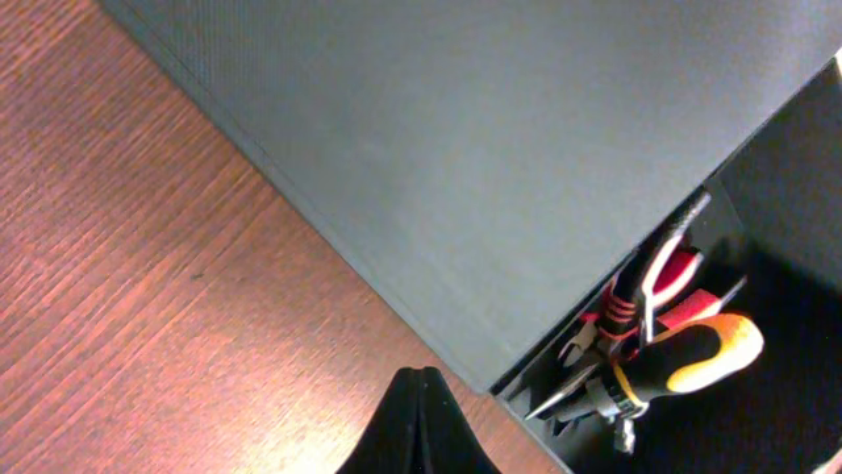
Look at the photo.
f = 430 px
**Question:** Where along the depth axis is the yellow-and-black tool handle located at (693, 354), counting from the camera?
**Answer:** Its depth is about 205 millimeters.

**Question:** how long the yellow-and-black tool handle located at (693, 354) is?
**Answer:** That's around 111 millimeters.

